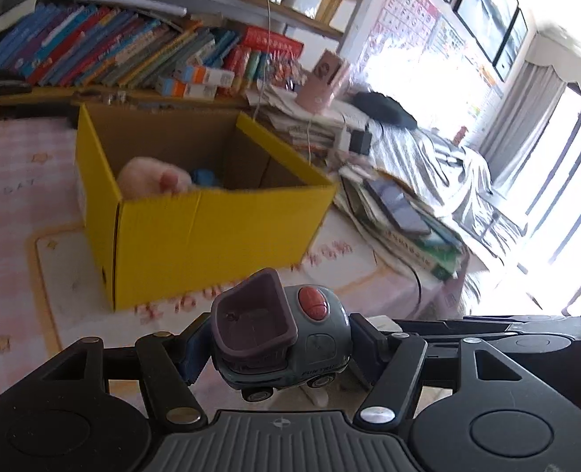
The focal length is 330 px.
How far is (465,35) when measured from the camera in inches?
66.14

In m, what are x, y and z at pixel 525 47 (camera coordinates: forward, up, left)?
(2.377, 1.984, -2.482)

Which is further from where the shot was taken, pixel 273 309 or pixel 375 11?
pixel 375 11

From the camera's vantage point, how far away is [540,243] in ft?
10.489

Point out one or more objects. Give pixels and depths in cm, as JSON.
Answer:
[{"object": "pink soft toy", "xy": [150, 178], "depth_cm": 32.7}, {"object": "grey toy truck", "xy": [283, 337], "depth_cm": 10.9}, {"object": "yellow box", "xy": [203, 222], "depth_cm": 26.4}]

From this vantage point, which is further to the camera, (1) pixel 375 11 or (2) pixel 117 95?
(1) pixel 375 11

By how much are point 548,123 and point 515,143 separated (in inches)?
21.20

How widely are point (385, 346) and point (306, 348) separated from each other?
0.029 m

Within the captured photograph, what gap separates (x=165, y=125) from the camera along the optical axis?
1.322ft

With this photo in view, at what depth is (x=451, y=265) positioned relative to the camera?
0.563m

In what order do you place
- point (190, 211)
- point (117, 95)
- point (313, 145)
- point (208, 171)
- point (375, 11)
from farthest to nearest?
point (375, 11), point (313, 145), point (117, 95), point (208, 171), point (190, 211)

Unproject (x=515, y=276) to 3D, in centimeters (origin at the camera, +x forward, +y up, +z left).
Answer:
(303.2, -43.7, -251.2)

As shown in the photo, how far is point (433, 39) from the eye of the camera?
1543 millimetres

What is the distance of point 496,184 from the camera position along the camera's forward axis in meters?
3.250

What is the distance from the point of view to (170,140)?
0.423 meters

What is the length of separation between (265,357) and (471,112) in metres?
3.073

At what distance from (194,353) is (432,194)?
6.490ft

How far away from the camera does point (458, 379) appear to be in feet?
0.238
